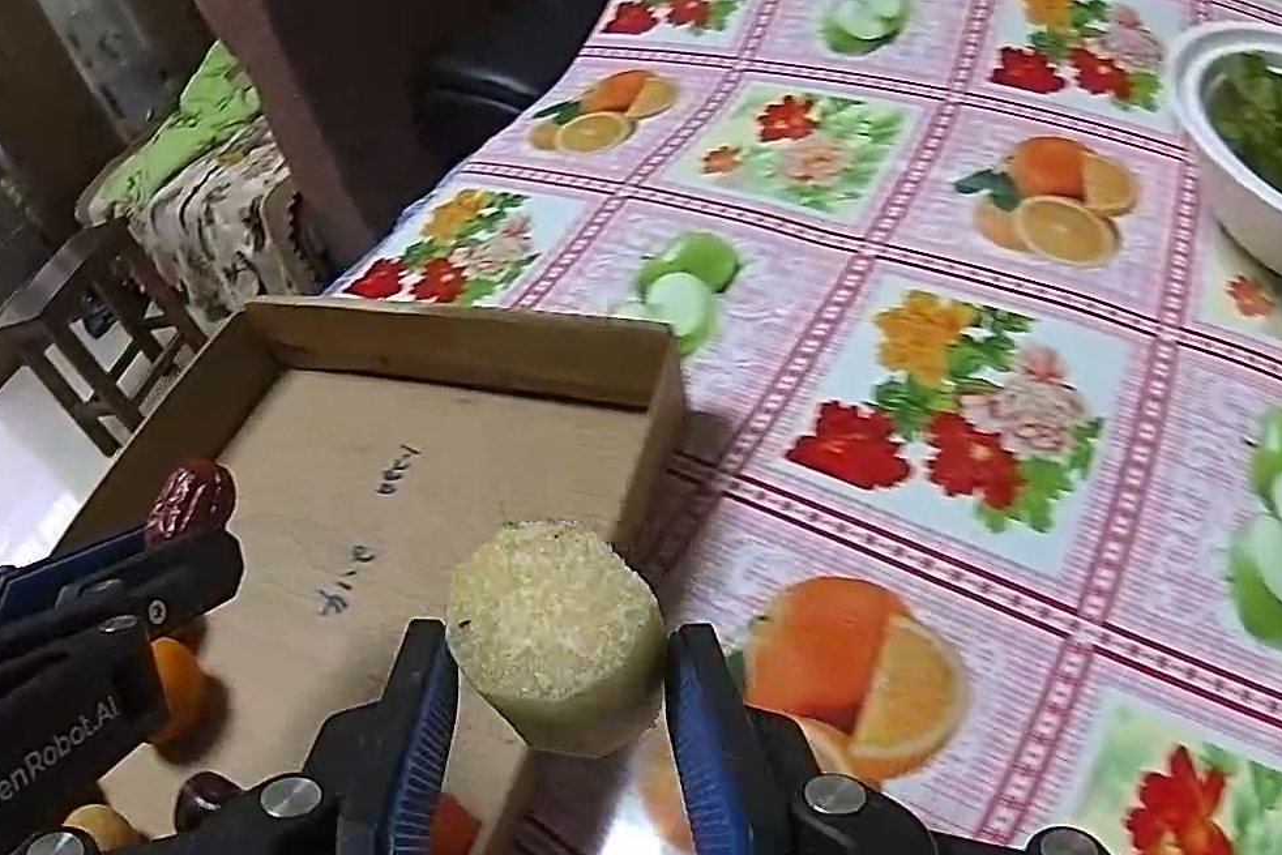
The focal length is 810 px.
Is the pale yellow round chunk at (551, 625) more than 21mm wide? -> yes
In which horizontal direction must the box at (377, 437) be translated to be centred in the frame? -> right
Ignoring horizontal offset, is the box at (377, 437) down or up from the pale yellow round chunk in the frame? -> up
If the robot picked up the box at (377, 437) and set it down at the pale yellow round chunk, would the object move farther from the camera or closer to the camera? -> closer
